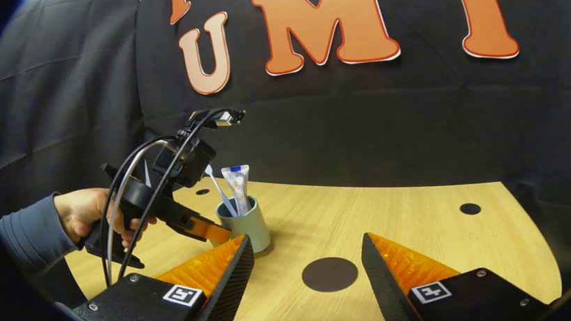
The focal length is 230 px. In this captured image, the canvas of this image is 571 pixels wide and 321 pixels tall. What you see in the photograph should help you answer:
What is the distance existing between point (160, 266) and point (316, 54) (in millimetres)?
663

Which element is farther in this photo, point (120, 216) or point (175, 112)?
point (175, 112)

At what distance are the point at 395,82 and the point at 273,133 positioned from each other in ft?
1.279

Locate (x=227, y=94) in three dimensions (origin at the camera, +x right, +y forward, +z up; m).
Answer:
(-0.199, 0.703, 0.246)

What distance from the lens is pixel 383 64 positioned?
1.429 ft

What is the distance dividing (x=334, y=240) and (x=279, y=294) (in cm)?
15.9

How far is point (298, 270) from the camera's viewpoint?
31.4 cm

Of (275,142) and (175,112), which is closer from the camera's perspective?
(275,142)

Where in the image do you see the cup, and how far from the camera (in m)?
(245,227), 0.339 m

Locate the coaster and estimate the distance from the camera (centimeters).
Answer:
(329, 275), 28.8 centimeters

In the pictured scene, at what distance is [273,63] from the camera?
1.888ft

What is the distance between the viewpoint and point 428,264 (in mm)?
93

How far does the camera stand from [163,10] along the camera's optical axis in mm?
671

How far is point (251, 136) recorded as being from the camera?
0.720 metres

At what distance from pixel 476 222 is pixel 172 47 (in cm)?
117.4

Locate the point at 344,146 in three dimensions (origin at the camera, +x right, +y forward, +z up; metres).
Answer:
(0.158, 0.578, 0.041)

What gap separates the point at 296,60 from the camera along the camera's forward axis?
538mm

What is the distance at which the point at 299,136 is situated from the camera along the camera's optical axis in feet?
2.080

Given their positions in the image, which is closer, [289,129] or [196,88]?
[289,129]
